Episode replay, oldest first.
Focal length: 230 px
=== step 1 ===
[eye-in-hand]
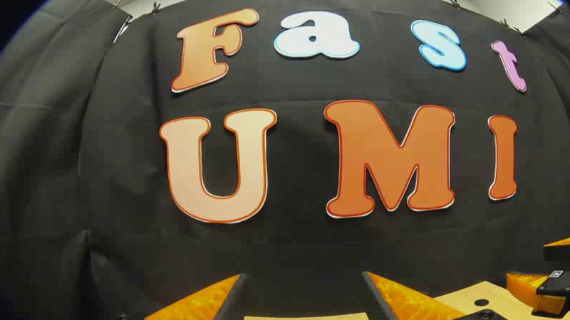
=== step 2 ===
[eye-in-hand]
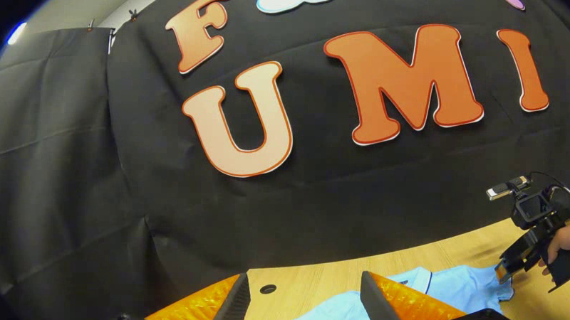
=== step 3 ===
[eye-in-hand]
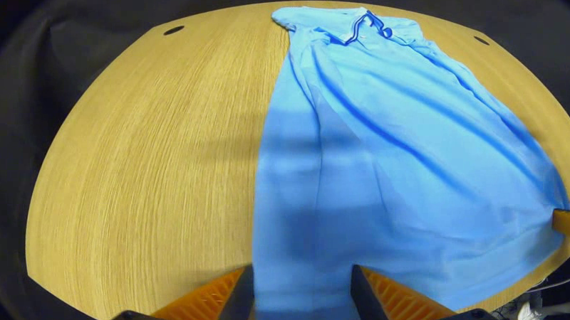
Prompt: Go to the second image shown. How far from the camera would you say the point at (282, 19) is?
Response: roughly 55.3 cm

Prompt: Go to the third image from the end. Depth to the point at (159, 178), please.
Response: roughly 60.8 cm

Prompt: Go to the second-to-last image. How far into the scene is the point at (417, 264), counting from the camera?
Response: roughly 48.2 cm

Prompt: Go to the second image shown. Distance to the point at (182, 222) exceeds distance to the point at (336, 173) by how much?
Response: roughly 11.9 cm

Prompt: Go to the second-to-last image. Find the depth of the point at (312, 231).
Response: roughly 66.5 cm

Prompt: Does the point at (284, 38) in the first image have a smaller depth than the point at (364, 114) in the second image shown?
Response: no

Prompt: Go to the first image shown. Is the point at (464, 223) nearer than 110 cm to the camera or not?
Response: yes

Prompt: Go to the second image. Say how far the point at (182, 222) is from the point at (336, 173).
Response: roughly 56.0 cm

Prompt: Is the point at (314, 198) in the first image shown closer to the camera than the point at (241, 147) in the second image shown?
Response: yes

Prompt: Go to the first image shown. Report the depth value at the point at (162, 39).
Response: roughly 68.0 cm

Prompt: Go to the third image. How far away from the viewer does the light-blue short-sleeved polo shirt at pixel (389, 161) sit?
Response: roughly 17.5 cm

